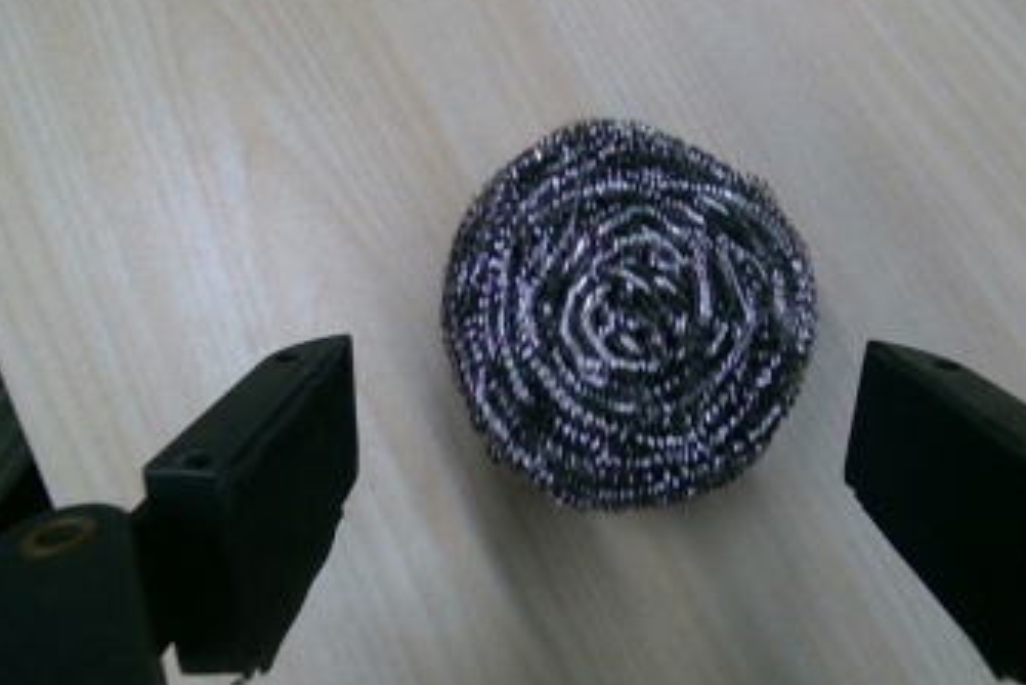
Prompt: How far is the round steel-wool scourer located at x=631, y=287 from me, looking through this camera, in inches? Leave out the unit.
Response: 3.8

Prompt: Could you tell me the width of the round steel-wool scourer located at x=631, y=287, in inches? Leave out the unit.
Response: 2.2

